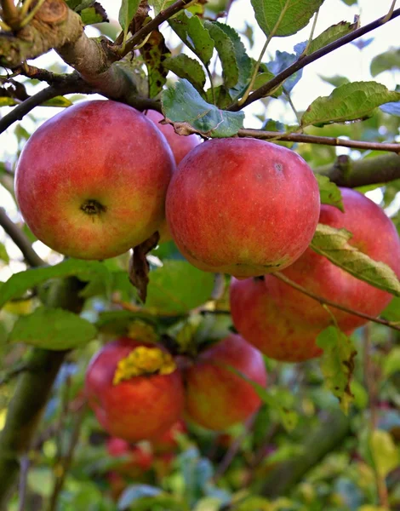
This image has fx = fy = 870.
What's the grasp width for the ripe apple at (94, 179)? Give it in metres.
A gripper closing on the ripe apple at (94, 179) needs an opening of about 0.079 m.
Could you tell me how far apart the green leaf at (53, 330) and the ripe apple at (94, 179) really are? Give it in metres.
The actual distance between the green leaf at (53, 330) and the ripe apple at (94, 179) is close to 0.152 m.
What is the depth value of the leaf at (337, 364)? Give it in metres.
The leaf at (337, 364) appears at a camera distance of 0.524 m.
